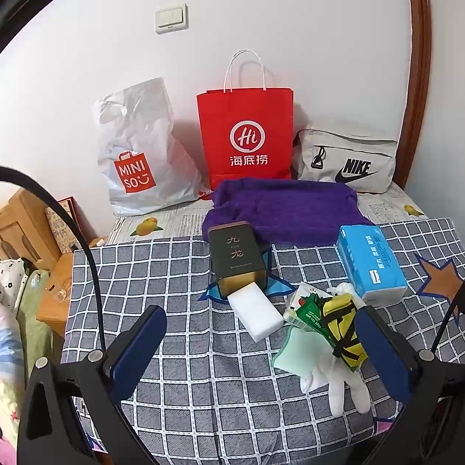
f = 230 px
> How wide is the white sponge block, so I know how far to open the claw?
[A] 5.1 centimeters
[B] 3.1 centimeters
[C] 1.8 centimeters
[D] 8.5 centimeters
A
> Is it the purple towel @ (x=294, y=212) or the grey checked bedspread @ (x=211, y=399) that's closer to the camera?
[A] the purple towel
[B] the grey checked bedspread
B
